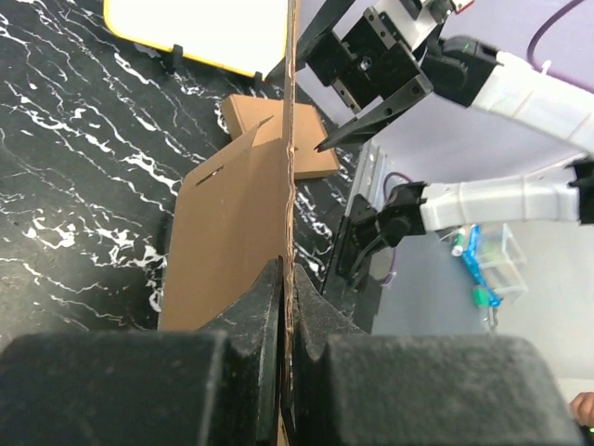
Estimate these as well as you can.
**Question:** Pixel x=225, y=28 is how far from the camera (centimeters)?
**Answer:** 55.0 centimeters

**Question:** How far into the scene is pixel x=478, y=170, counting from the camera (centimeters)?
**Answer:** 82.4 centimeters

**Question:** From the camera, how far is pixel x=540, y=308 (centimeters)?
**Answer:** 95.9 centimeters

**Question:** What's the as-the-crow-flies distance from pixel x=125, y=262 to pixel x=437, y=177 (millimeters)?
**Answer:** 736 millimeters

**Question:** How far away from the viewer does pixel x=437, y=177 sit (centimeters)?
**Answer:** 87.2 centimeters

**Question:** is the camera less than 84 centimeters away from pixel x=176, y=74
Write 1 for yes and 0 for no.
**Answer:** 1

